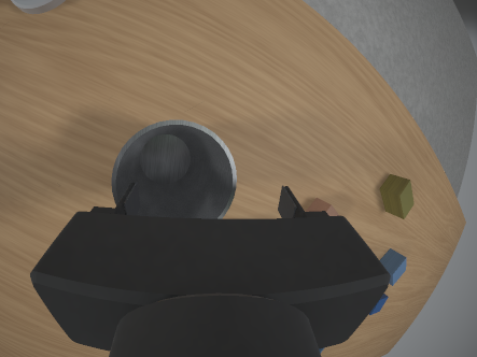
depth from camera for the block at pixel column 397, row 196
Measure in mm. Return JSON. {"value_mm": 314}
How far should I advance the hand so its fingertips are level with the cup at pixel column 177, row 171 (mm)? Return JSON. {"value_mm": 92}
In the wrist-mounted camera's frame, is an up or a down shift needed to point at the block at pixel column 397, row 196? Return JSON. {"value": "down"}
